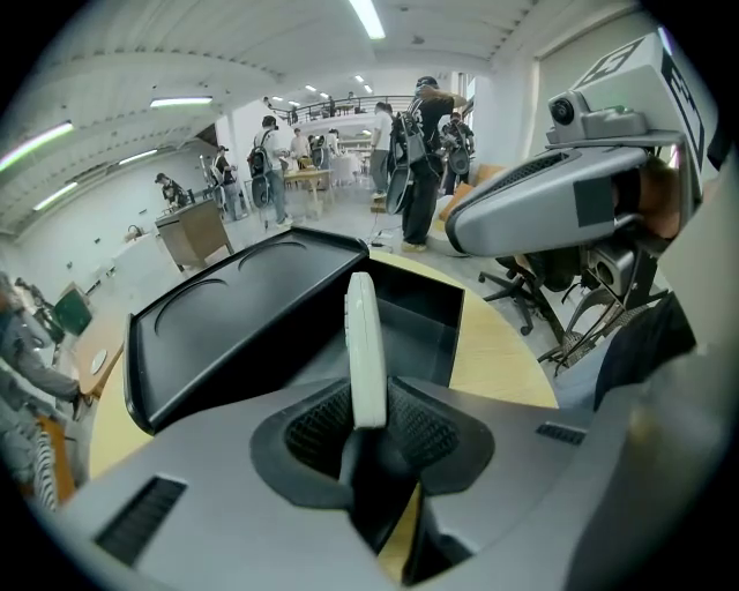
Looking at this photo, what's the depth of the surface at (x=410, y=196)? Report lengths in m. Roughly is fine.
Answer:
The depth is 1.49m.
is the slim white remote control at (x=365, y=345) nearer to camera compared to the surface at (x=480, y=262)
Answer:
yes
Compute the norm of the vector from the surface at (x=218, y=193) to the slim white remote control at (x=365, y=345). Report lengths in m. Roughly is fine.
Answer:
4.79m or so.
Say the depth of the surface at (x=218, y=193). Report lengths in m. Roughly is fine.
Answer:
That's 2.81m.
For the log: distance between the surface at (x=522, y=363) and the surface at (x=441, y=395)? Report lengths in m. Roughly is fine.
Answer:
0.17m
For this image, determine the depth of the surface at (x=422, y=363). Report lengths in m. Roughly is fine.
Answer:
I'd say 0.17m.
